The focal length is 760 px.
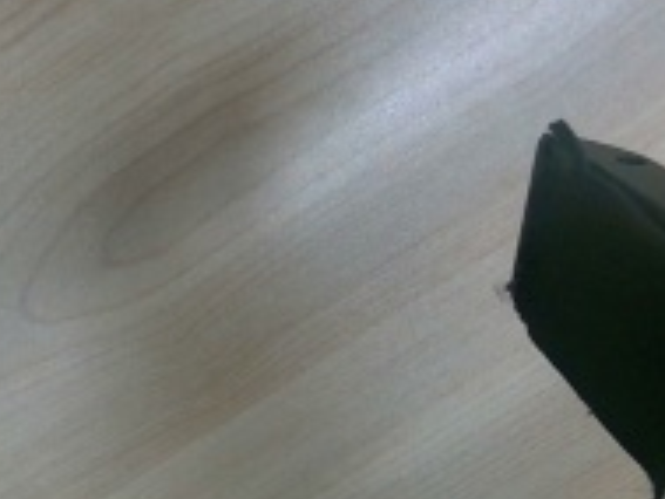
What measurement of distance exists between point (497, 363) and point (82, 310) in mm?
92

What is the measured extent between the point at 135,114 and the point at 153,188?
0.01m

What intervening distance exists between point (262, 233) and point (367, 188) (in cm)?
2.3

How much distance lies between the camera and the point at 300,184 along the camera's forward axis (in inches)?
6.14

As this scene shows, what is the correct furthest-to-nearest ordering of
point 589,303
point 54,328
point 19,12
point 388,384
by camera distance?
point 388,384, point 54,328, point 19,12, point 589,303

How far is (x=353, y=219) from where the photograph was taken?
0.16 metres

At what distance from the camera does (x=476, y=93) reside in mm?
158

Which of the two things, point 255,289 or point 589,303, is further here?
point 255,289

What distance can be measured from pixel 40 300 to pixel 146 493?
0.05m

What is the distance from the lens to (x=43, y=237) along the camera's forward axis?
14.7cm

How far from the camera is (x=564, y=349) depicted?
101 millimetres

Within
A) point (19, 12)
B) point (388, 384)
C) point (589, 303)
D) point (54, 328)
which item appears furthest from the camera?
point (388, 384)

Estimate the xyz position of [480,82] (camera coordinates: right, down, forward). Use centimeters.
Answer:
(2.8, -3.3, 15.7)

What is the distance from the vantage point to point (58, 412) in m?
0.16

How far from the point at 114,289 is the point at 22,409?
0.04 metres

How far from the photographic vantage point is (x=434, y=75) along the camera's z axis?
0.508 feet

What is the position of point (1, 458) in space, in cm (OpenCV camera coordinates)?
(-7.3, 4.7, 16.2)

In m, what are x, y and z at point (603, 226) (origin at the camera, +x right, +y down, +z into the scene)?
(0.030, -0.003, 0.093)

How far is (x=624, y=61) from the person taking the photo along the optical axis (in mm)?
163

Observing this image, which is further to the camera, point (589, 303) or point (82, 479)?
point (82, 479)

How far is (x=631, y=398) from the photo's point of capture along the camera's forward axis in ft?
0.30

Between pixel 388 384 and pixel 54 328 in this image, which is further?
pixel 388 384

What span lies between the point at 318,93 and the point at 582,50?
0.05 meters
